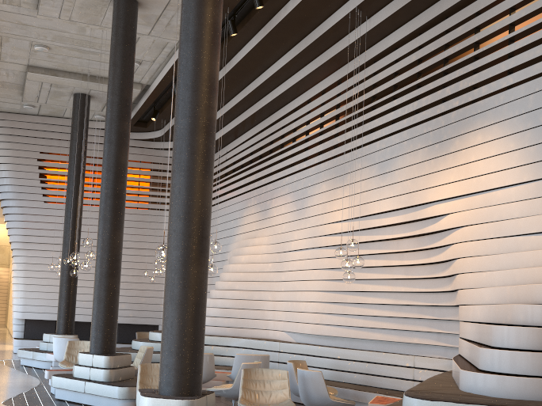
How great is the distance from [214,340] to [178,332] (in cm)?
732

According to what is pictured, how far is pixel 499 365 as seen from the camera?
17.1 feet

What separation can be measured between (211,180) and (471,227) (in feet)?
10.8

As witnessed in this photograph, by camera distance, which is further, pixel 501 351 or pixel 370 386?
pixel 370 386

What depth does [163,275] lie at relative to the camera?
60.0 feet

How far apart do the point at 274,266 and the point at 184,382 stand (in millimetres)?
7312

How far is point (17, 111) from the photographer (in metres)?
17.8

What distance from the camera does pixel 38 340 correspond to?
58.4 ft

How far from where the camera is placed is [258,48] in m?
11.8

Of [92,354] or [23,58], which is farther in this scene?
[23,58]

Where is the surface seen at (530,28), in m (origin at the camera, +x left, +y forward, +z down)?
(-2.70, 7.43, -1.81)

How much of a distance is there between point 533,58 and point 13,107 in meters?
13.6

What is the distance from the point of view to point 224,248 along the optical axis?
1602 cm

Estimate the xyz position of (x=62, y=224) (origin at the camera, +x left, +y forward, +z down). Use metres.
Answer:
(5.41, 18.09, 0.56)

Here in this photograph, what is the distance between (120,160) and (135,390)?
3.34 metres

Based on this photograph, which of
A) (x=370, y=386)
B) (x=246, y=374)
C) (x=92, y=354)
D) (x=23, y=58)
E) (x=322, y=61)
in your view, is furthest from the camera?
(x=23, y=58)

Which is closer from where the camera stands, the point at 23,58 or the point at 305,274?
the point at 305,274

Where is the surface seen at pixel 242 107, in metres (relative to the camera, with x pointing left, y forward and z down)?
(0.60, 14.57, -1.97)

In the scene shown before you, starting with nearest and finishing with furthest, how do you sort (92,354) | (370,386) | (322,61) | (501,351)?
1. (501,351)
2. (92,354)
3. (370,386)
4. (322,61)

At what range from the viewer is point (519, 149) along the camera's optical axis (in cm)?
728

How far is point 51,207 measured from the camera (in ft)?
59.2

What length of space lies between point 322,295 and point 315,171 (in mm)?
2114

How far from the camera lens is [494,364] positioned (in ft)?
17.2
